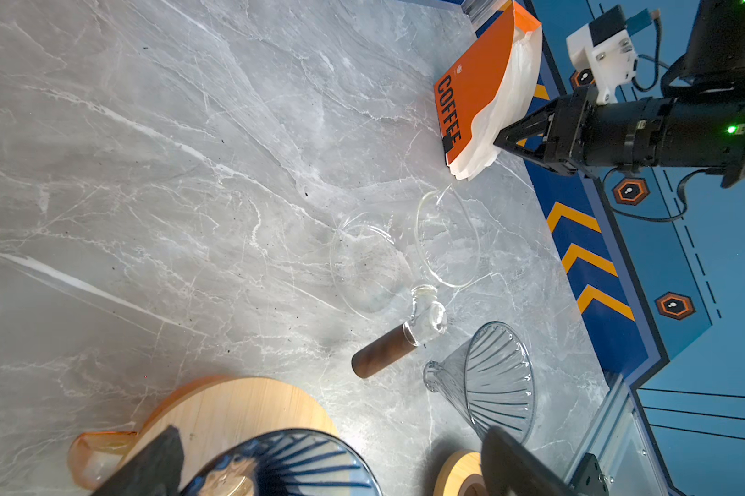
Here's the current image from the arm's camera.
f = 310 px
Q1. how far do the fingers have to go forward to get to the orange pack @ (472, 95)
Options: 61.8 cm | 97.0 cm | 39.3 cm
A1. 39.3 cm

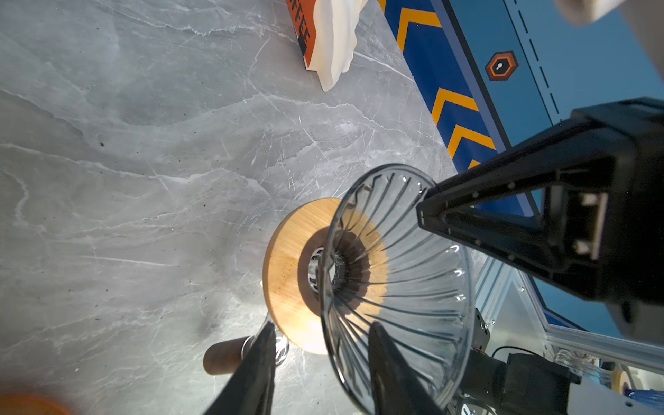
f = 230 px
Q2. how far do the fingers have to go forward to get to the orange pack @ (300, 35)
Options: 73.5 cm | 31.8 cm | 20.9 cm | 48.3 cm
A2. 31.8 cm

